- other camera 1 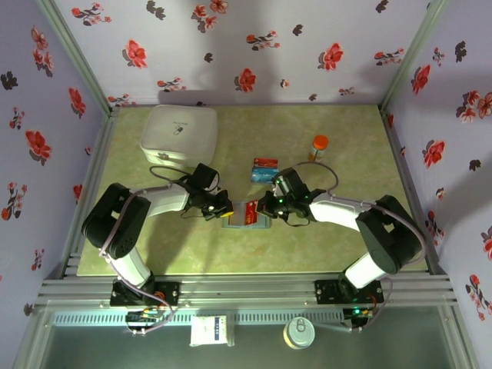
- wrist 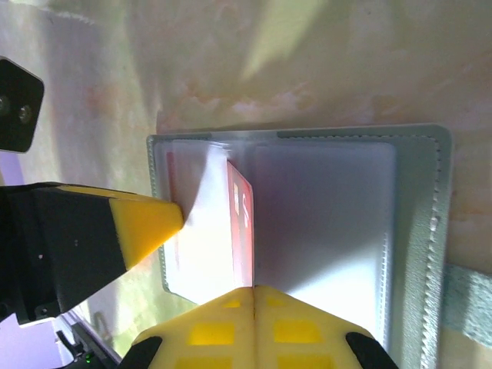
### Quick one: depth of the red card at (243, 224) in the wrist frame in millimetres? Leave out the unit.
124

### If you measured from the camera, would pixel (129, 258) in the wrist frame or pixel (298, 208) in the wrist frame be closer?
pixel (298, 208) in the wrist frame

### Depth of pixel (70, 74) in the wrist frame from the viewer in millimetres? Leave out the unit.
262

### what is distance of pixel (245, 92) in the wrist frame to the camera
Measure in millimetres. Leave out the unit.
130

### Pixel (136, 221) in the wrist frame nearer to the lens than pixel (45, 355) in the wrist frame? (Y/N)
Y

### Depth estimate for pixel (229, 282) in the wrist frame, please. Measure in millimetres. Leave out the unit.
163

